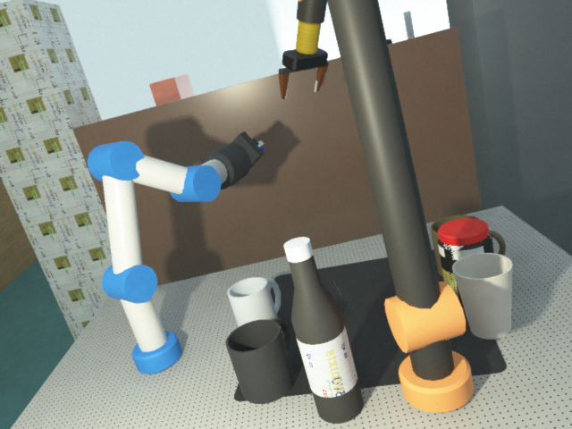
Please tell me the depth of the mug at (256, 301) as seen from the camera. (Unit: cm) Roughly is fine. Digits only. 76
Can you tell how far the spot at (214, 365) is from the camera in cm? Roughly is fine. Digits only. 78
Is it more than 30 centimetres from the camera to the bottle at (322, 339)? yes
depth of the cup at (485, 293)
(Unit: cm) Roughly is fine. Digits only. 64
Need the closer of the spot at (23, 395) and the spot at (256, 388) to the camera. spot at (256, 388)
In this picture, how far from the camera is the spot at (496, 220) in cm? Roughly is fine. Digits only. 102
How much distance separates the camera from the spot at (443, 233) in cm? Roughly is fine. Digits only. 74
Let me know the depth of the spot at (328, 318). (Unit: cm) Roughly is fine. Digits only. 55
